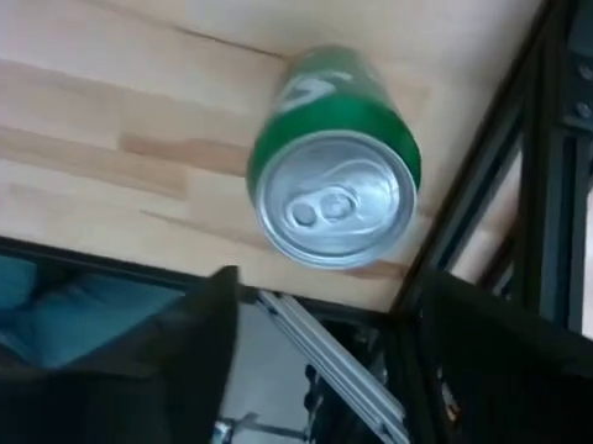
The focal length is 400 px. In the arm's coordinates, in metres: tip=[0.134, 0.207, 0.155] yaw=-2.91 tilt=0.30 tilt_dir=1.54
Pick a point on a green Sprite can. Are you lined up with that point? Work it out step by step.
Green Sprite can: at (334, 185)
Where the gripper would land: (339, 213)
Gap right in the picture ≈ -0.003 m
Gap up in the picture ≈ 0.011 m
Picture right, in the arm's axes = (cos(yaw), sin(yaw)) = (cos(-2.91), sin(-2.91)) = (-0.973, -0.230)
Picture up, in the arm's axes = (-sin(yaw), cos(yaw)) = (0.230, -0.973)
Move = gap right · picture right + gap up · picture up = -0.003 · (-0.973, -0.230) + 0.011 · (0.230, -0.973) = (0.005, -0.010) m
Target = tip + move = (0.134, 0.207) + (0.005, -0.010) = (0.139, 0.197) m
Length of the move = √(0.005² + (-0.010)²) = 0.011 m
Lined up (within 0.02 m)? 0.011 < 0.02, so yes
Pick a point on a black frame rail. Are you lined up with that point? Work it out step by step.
Black frame rail: at (526, 160)
Where the gripper would land: (339, 213)
Gap right in the picture ≈ 0.088 m
Gap up in the picture ≈ -0.010 m, after correcting for the viewing angle (in raw pixels, the point is above the landing spot)
Picture right, in the arm's axes = (cos(yaw), sin(yaw)) = (cos(-2.91), sin(-2.91)) = (-0.973, -0.230)
Picture up, in the arm's axes = (-sin(yaw), cos(yaw)) = (0.230, -0.973)
Move = gap right · picture right + gap up · picture up = 0.088 · (-0.973, -0.230) + (-0.010) · (0.230, -0.973) = (-0.088, -0.011) m
Target = tip + move = (0.134, 0.207) + (-0.088, -0.011) = (0.046, 0.196) m
Length of the move = √((-0.088)² + (-0.011)²) = 0.089 m
Lined up (within 0.02 m)? 0.089 ≥ 0.02, so no
